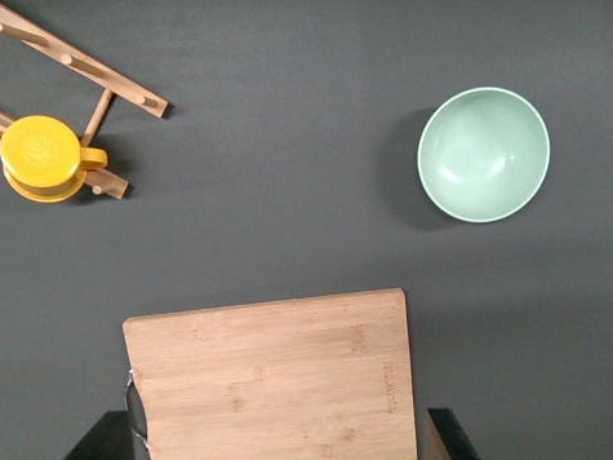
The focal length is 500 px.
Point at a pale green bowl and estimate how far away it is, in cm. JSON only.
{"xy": [483, 154], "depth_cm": 54.6}
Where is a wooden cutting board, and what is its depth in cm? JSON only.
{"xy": [272, 389], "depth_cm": 59.9}
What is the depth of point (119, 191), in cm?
54.7
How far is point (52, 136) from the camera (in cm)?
45.6
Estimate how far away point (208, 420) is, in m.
0.608
